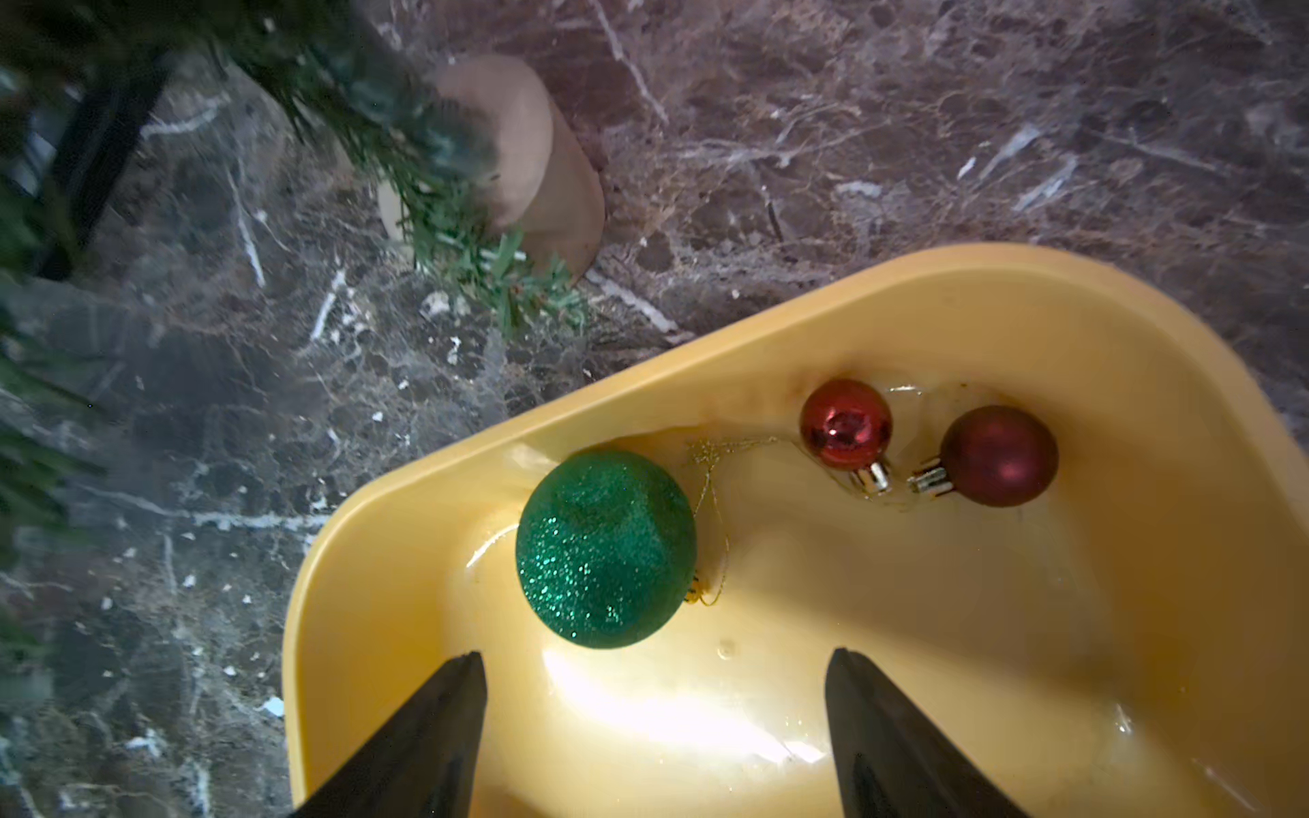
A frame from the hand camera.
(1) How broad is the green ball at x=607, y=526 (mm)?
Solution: Looks like 53mm.
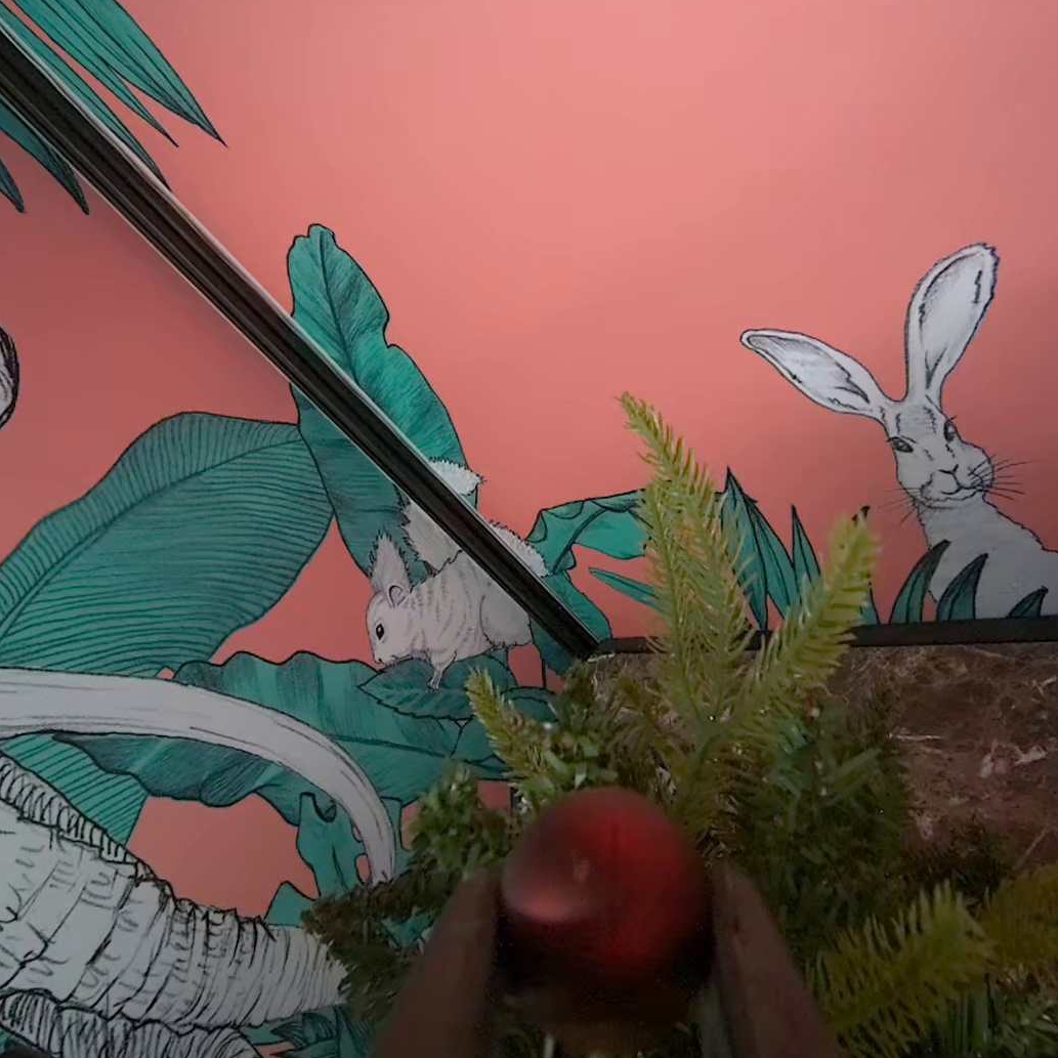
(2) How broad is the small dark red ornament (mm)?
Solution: Looks like 25mm.
